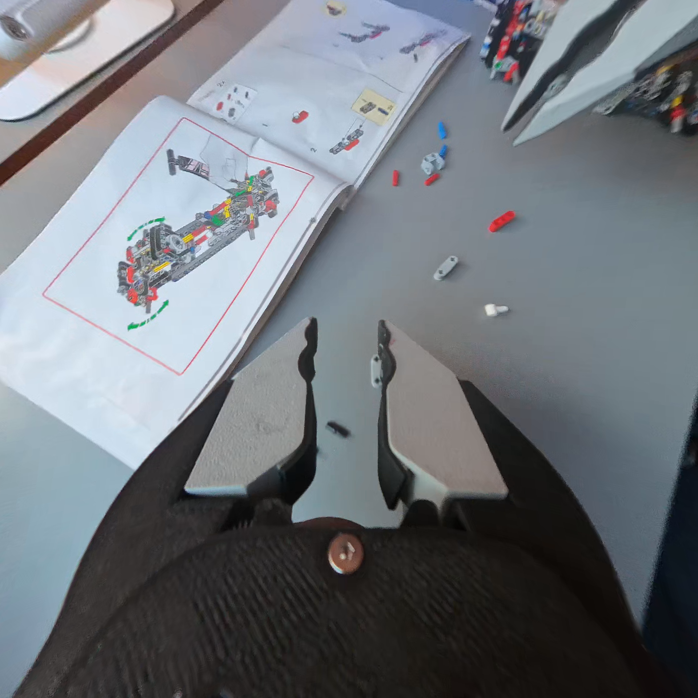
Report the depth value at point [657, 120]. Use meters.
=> about 0.299 meters
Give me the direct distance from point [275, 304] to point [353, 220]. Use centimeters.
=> about 10.4 centimeters
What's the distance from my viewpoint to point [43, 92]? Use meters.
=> about 0.284 meters
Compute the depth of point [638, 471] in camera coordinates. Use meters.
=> about 0.205 meters
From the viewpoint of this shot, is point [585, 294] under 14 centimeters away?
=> nope
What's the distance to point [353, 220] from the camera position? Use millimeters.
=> about 257 millimeters
